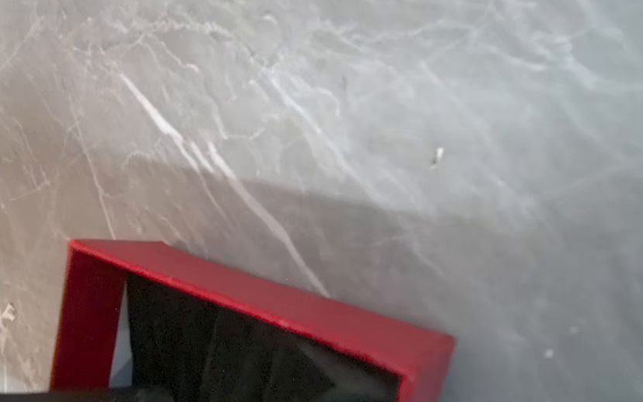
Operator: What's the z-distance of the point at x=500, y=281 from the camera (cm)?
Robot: 10.9
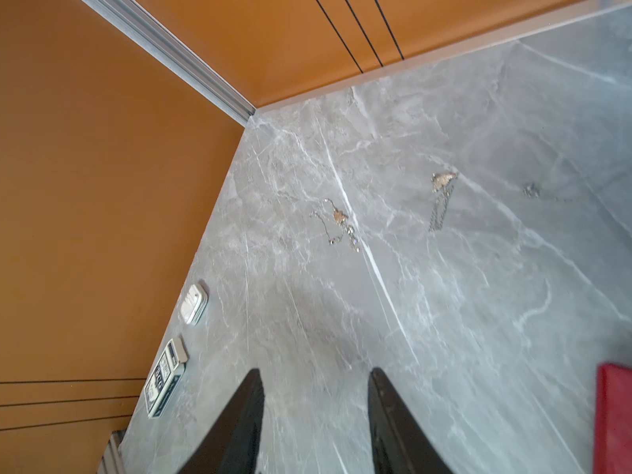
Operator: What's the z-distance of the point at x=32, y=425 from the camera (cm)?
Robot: 47.3
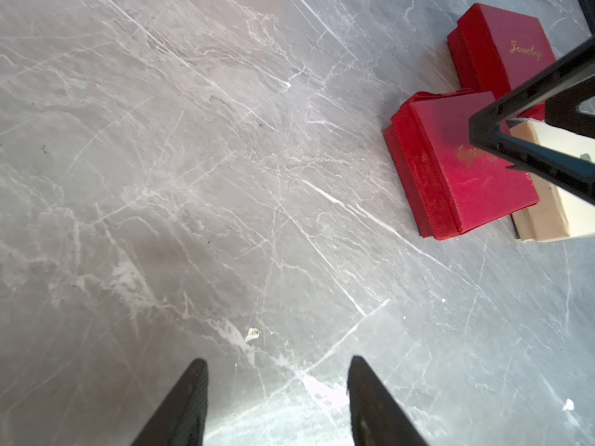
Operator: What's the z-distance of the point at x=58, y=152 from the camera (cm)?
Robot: 13.8
